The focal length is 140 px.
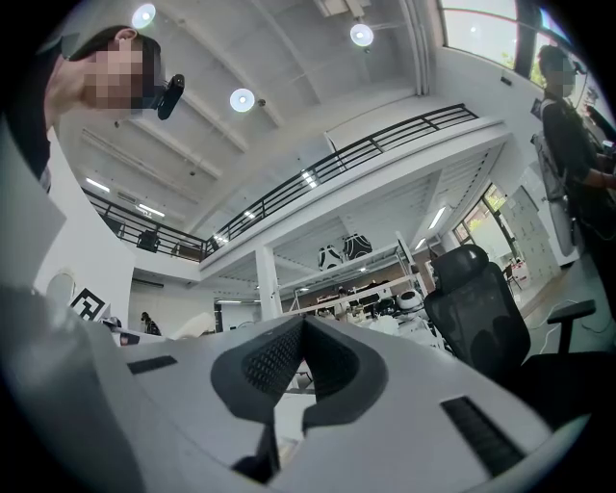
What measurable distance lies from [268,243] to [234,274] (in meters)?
2.472

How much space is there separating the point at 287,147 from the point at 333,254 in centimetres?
320.2

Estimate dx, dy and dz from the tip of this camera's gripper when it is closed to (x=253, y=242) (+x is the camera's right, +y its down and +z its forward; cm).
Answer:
(-97.9, -9.3, 251.8)

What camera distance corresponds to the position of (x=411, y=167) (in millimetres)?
1611

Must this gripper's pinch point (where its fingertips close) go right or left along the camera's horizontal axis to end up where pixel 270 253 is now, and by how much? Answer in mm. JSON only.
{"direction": "left", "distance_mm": 632}

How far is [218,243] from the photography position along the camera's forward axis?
3942 millimetres

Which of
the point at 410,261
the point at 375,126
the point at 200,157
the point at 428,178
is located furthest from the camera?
the point at 200,157

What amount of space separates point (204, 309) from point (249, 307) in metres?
2.551

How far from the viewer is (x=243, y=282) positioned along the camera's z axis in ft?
15.123

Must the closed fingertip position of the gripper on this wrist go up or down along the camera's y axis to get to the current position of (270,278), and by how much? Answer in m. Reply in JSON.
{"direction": "down", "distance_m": 0.509}

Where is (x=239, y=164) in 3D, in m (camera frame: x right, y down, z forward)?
(-2.340, -2.793, 4.432)

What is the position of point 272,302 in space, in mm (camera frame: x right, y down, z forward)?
(-510, 892, 2095)

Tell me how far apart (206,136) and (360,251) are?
5.656m

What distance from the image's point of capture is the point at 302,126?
11.321 ft

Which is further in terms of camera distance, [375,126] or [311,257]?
[311,257]

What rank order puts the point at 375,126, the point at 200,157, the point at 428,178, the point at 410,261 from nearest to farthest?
the point at 410,261 → the point at 428,178 → the point at 375,126 → the point at 200,157

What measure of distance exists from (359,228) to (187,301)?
17.630 feet

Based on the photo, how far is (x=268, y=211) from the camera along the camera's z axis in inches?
124.68

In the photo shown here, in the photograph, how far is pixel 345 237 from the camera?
11.411ft

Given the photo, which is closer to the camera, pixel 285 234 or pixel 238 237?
pixel 285 234

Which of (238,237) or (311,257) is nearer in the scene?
(238,237)

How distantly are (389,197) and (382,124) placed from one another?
5.687 ft

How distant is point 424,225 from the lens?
372.4 centimetres

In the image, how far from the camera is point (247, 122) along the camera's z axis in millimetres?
3637

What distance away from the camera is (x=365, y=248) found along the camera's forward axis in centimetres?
184.8

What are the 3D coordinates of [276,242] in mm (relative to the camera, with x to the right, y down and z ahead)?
(-514, -37, 2482)

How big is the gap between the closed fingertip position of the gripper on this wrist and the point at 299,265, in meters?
4.315
